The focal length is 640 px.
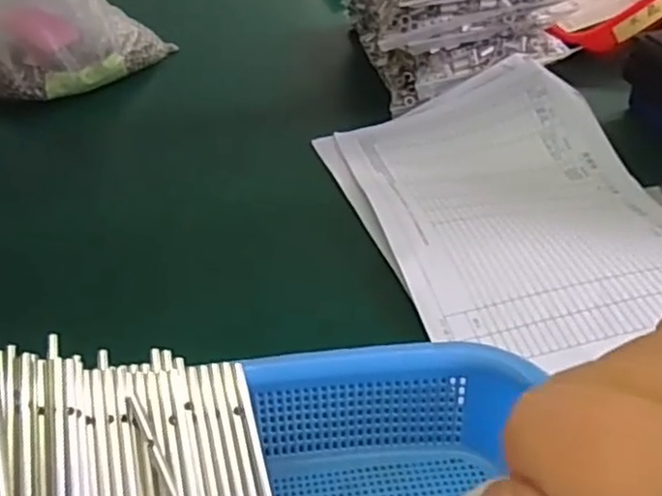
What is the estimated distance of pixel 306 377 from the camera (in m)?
0.352

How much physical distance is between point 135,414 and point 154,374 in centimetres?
2.3

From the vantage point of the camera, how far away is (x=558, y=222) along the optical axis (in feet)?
1.709

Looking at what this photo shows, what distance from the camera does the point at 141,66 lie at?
692mm

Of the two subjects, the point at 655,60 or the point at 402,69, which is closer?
the point at 655,60

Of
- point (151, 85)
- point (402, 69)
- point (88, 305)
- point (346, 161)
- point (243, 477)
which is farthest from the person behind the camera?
point (88, 305)

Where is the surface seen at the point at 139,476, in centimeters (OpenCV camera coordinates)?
(-9.3, 10.9, 30.8)

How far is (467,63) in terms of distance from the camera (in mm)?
606

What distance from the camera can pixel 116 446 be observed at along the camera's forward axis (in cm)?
31.0

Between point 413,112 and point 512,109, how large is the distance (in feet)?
0.278

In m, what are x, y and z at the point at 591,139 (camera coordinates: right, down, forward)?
(0.213, -0.093, 0.576)

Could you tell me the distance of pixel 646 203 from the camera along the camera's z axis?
1.752 feet

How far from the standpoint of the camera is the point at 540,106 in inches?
23.08

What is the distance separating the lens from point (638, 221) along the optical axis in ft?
1.691

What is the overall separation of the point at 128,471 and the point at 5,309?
1.784 feet

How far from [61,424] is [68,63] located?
17.72 inches

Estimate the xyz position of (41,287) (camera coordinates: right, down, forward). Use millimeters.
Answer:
(-367, 51, 772)

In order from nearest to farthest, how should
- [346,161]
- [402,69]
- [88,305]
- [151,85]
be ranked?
[346,161] < [402,69] < [151,85] < [88,305]

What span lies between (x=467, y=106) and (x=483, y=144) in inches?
1.64

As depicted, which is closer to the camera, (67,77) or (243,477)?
(243,477)

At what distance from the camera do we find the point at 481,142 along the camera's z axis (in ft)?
1.943

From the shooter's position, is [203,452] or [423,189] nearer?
[203,452]

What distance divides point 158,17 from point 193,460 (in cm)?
58.1
